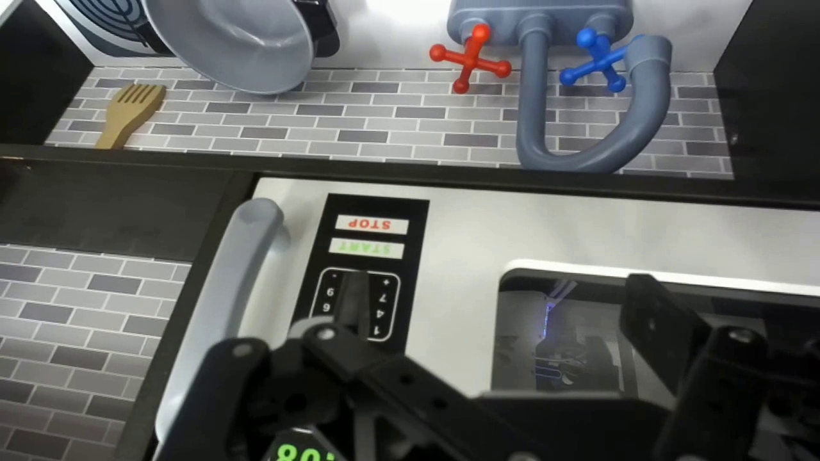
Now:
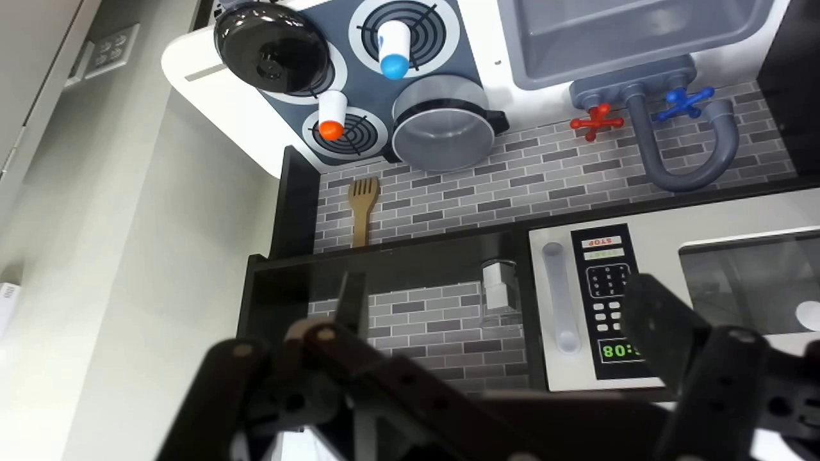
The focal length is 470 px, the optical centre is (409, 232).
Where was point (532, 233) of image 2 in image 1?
[263, 183]
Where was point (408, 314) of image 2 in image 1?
[109, 294]
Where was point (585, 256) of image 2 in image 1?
[333, 245]
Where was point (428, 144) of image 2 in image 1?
[230, 45]
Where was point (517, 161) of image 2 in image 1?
[361, 108]
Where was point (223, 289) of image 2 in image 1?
out of view
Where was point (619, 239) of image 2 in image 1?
[404, 227]
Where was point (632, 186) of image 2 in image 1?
hidden
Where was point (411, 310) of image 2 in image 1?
[116, 290]
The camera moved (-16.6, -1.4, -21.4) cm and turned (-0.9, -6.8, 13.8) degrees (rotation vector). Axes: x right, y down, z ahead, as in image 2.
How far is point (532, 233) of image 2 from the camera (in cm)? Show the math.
In image 1: (263, 183)
Lens distortion: small
Without the rotation = (263, 183) rotated by (0.9, 6.8, -13.8) degrees = (314, 206)
Shift in x = 314 - 532 = -218 px
Pixels from centre = 314 - 409 = -95 px
Depth = (focal length × move right - pixels from centre × move ahead) / shift = (470 × (-16.6) - (-95) × (-21.4)) / (-218) = (-7802 - 2033) / (-218) = -9835 / (-218) = 45.1 cm
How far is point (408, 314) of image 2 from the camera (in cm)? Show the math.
In image 1: (109, 294)
Lens distortion: small
Without the rotation = (109, 294) rotated by (0.9, 6.8, -13.8) degrees = (203, 342)
Shift in x = 203 - 408 = -205 px
Pixels from centre = 203 - 409 = -206 px
Depth = (focal length × move right - pixels from centre × move ahead) / shift = (470 × (-16.6) - (-206) × (-21.4)) / (-205) = (-7802 - 4408.4) / (-205) = -12210.4 / (-205) = 59.6 cm
